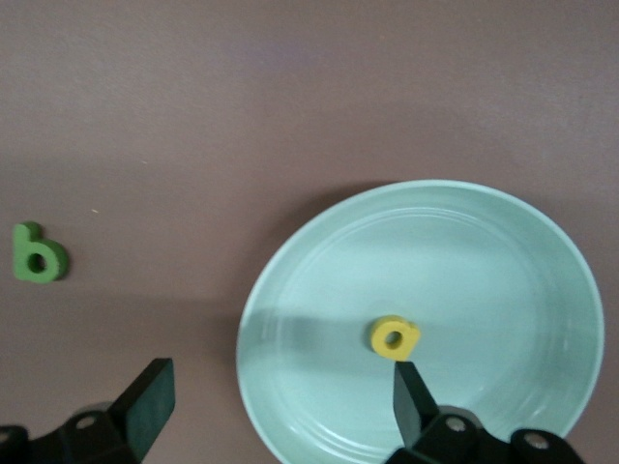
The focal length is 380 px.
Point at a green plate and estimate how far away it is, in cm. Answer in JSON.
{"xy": [458, 258], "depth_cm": 21.0}
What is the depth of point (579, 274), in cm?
19.2
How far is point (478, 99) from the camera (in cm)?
19.5
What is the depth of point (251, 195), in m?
0.205
